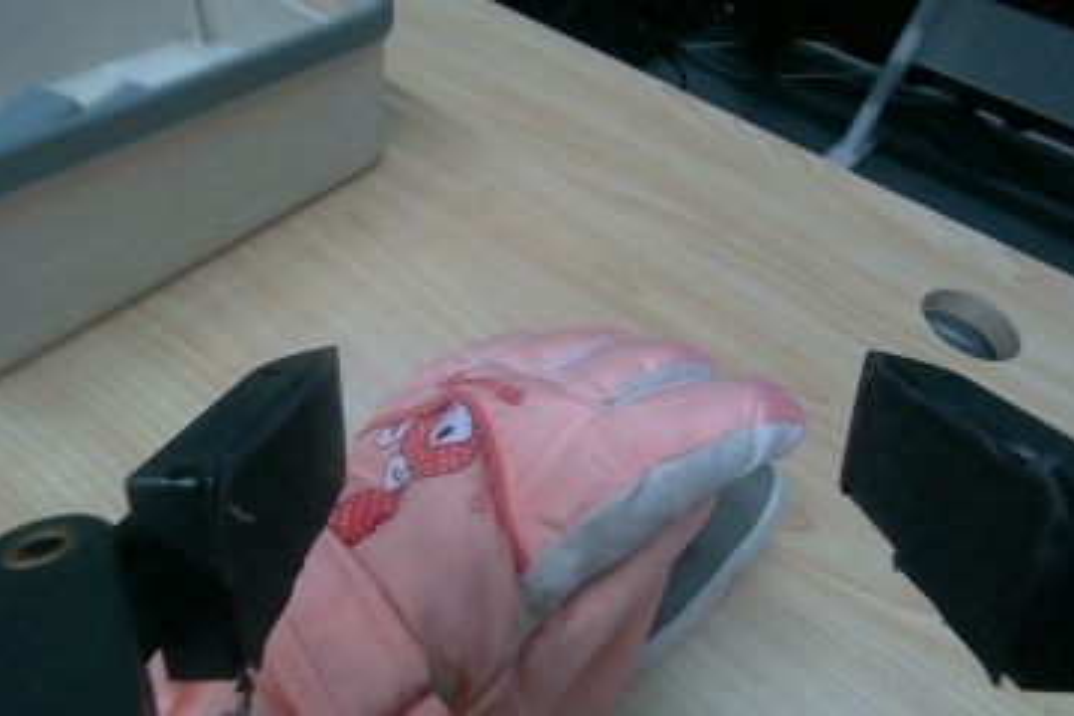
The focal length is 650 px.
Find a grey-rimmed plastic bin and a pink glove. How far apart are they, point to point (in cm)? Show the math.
Grey-rimmed plastic bin: at (222, 90), depth: about 24.6 cm
Pink glove: at (547, 457), depth: about 15.4 cm
Offset in the image plane: about 17.5 cm
Depth offset = 24.6 - 15.4 = 9.2 cm
Distance = sqrt(offset in the image plane^2 + depth offset^2) = sqrt(17.5^2 + 9.2^2) = 19.8 cm
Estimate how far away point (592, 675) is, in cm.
15.9
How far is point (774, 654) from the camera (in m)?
0.217
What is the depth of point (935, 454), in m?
0.076
